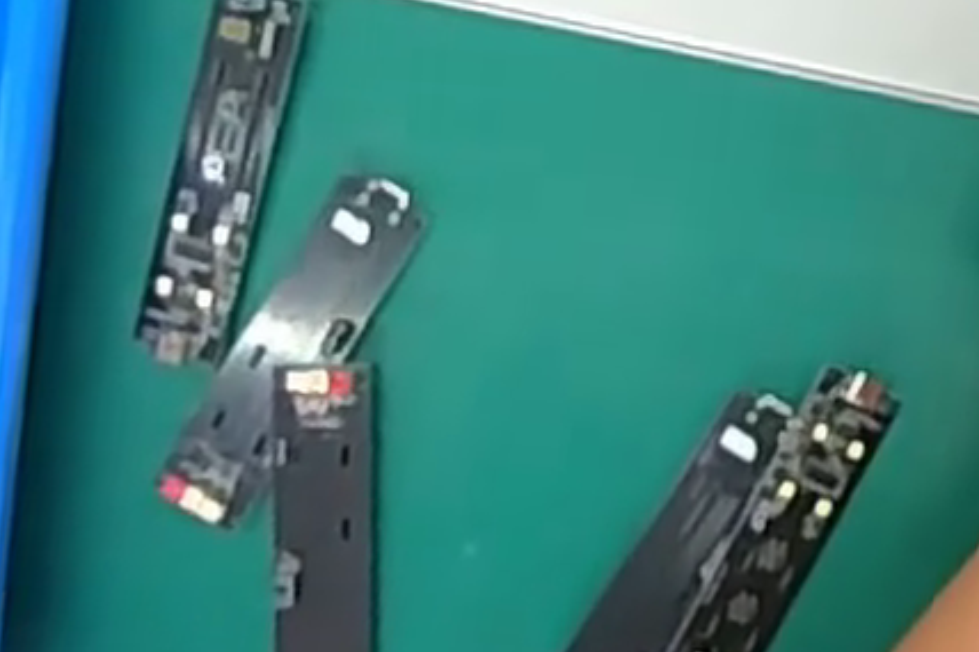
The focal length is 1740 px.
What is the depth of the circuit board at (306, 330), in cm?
42.3
